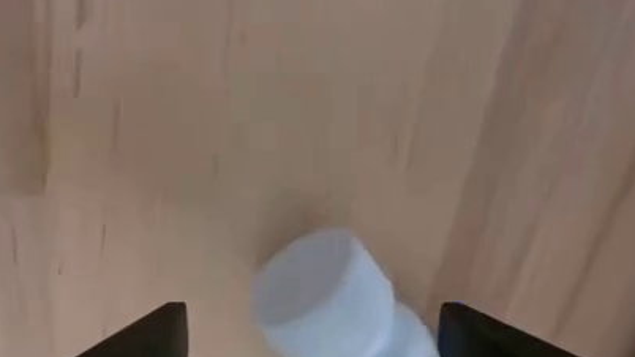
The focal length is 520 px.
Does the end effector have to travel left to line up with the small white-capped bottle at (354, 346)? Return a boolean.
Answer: false
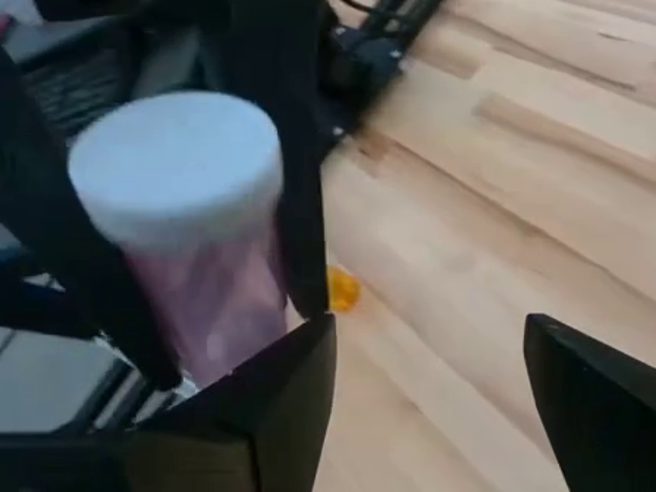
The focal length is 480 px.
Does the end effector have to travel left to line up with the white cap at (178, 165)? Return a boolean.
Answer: true
